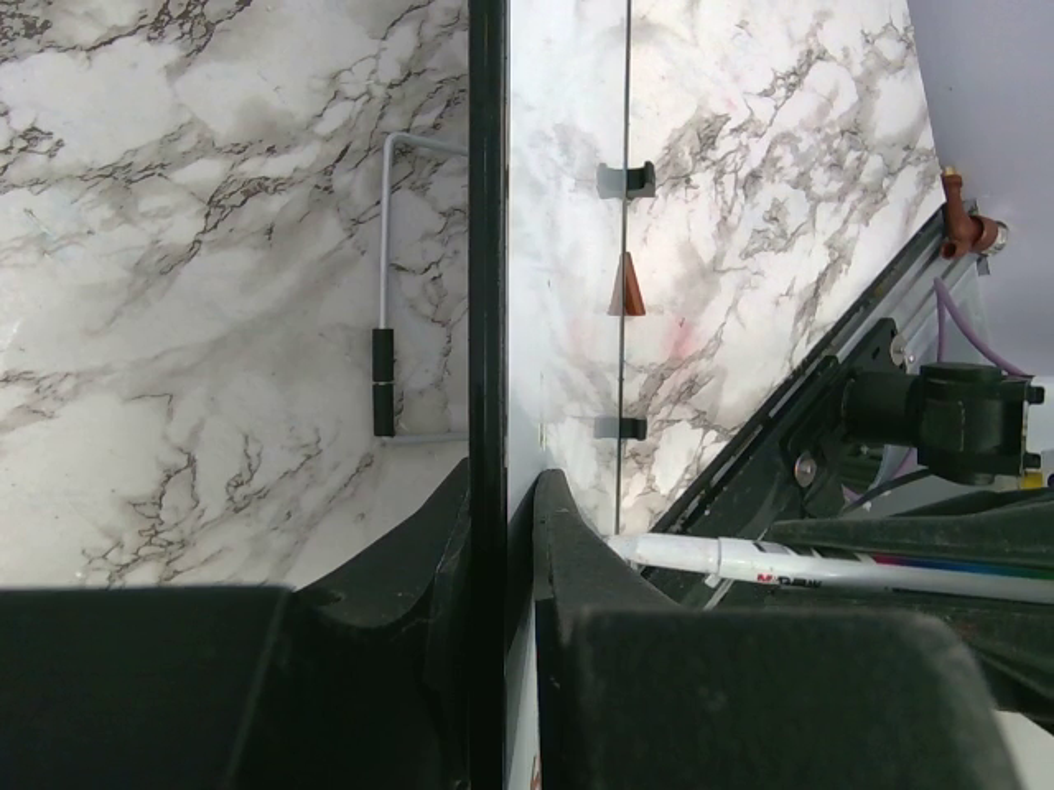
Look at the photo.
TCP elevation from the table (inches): 7.3
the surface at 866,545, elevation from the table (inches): 9.2
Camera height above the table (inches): 12.1
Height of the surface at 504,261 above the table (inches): 8.7
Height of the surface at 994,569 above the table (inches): 10.1
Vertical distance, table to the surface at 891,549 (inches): 9.4
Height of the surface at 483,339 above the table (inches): 8.7
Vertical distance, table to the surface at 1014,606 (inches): 10.3
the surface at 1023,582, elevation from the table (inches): 10.3
